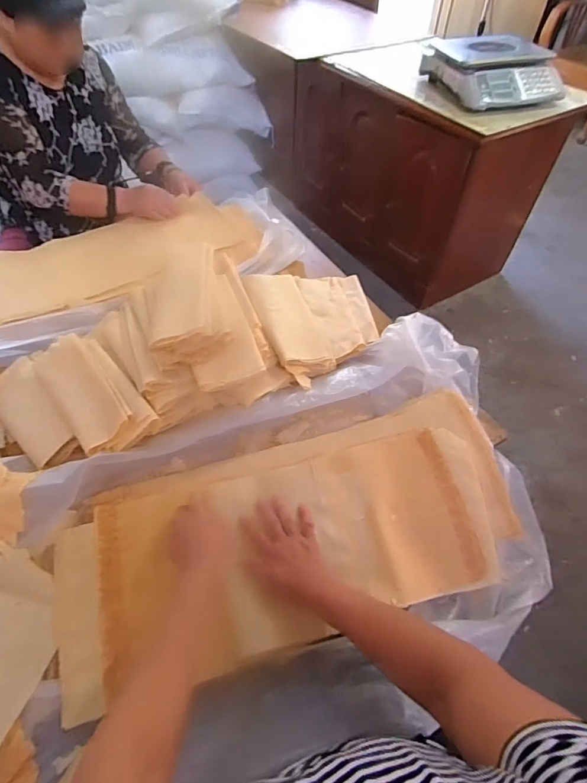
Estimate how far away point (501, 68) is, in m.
1.352
